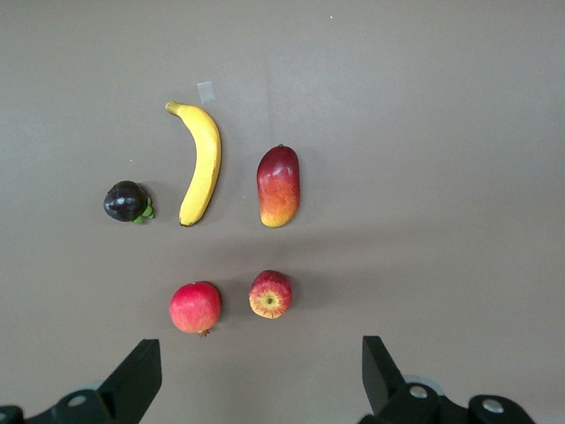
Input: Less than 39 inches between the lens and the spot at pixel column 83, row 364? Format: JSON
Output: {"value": true}
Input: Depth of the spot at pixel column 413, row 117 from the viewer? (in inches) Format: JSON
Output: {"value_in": 20.5}
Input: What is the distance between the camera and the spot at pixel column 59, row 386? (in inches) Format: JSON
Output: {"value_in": 24.4}
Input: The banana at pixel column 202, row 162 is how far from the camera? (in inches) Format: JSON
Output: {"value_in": 20.0}
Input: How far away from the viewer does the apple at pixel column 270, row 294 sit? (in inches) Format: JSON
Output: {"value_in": 20.2}
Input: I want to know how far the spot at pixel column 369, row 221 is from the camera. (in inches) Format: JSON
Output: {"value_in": 21.6}
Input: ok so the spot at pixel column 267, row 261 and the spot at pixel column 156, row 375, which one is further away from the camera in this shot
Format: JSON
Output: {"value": "spot at pixel column 267, row 261"}
